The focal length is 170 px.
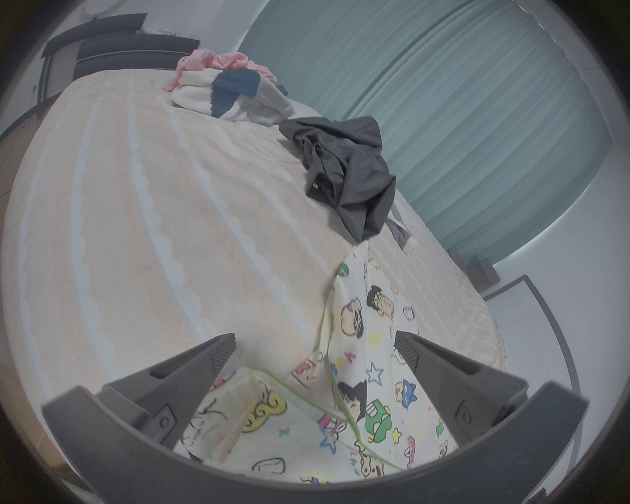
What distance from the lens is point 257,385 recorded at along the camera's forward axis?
0.100m

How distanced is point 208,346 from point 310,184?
275 mm

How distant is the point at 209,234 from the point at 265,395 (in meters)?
0.150

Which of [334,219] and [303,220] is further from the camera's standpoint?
[334,219]

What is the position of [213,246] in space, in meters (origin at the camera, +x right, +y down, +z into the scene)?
(-0.098, -0.005, 0.151)

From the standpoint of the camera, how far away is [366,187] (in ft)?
0.747

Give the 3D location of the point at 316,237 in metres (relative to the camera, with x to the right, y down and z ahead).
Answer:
(0.003, -0.022, 0.248)

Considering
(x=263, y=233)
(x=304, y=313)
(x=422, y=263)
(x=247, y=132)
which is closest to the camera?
(x=304, y=313)

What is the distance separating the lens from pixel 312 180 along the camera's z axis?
276 mm

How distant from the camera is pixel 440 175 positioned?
3.357 ft

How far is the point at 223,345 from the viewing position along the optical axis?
79mm

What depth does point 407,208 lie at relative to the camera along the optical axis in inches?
33.56

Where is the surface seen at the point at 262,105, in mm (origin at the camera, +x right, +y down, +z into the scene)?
(-127, -358, 326)

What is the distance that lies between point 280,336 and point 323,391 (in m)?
0.062

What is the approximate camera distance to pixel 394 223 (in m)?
0.469

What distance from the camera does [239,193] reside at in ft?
0.679

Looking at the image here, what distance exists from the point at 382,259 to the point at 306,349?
9.90 inches

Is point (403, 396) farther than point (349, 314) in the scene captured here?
Yes

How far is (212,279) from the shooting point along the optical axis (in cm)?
13.6

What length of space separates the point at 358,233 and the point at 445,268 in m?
0.745

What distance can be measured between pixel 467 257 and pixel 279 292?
1.772m

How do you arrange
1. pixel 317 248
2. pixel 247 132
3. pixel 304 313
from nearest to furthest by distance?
pixel 304 313 → pixel 317 248 → pixel 247 132

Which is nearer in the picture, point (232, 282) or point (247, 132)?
point (232, 282)
